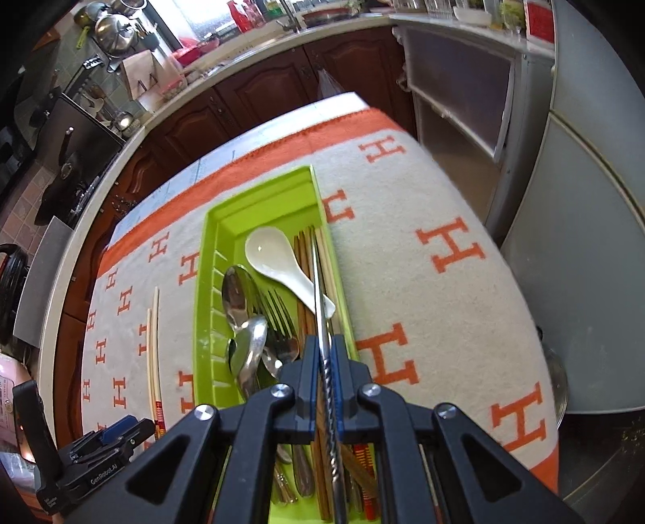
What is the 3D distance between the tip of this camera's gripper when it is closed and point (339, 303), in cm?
2.6

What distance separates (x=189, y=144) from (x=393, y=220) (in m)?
1.054

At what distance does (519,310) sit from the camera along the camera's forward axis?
141mm

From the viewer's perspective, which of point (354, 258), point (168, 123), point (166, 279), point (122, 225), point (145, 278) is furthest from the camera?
point (168, 123)

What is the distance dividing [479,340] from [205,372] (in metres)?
0.200

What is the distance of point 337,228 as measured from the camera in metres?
0.225

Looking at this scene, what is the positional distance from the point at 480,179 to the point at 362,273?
2.235ft

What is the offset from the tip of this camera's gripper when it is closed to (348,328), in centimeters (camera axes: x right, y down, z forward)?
(1.3, -0.9, 0.2)

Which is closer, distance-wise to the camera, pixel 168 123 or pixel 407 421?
pixel 407 421

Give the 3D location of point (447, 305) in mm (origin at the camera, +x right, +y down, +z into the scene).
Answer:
(90, 20, 163)

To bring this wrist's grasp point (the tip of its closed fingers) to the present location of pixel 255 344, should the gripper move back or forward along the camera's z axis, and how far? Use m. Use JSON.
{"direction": "forward", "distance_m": 0.040}

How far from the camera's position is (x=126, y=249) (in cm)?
37.9

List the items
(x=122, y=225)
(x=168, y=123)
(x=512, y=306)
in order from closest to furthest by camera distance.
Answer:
(x=512, y=306), (x=122, y=225), (x=168, y=123)

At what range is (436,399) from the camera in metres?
0.138

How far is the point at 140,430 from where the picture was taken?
16.1 centimetres

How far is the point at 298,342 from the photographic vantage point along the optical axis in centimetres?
18.2

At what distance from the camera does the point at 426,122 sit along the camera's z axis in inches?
32.03

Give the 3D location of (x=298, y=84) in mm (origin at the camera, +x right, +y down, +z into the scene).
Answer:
(-96, -750, 734)

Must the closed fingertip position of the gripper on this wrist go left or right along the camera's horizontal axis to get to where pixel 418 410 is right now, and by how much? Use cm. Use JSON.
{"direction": "right", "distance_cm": 3.2}

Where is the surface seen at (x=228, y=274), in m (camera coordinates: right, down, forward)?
(-0.081, -0.003, 0.201)

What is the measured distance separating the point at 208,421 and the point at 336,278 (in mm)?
107

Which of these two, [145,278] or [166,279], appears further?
[145,278]

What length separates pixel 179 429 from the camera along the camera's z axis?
55 mm

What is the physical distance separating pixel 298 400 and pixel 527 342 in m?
0.165

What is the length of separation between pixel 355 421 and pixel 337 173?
0.251m

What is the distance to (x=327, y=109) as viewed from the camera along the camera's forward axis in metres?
0.354

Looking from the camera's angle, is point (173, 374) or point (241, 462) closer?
point (241, 462)
